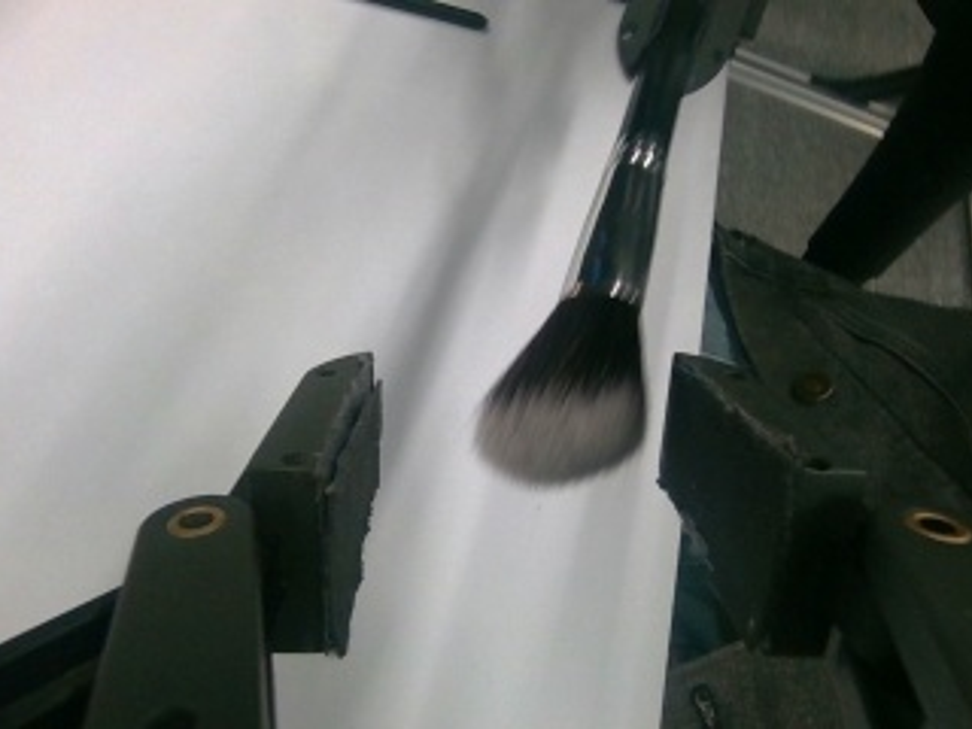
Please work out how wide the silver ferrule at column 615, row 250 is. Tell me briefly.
Somewhere near 1.3 cm.
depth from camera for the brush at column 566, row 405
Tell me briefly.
It's 11.9 cm away.
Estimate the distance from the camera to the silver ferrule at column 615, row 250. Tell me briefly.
12.4 cm, roughly.
